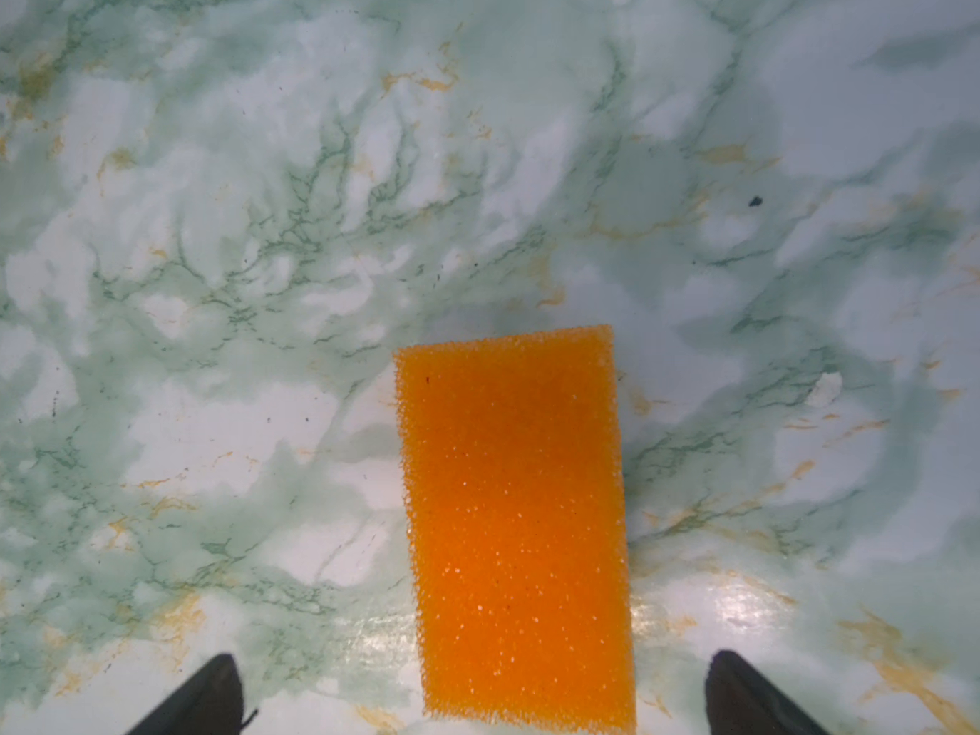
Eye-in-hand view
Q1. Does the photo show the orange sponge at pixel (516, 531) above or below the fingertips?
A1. above

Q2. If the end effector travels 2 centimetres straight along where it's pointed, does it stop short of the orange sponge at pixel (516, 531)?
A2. yes

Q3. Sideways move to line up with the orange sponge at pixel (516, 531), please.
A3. 0.015 metres to the right

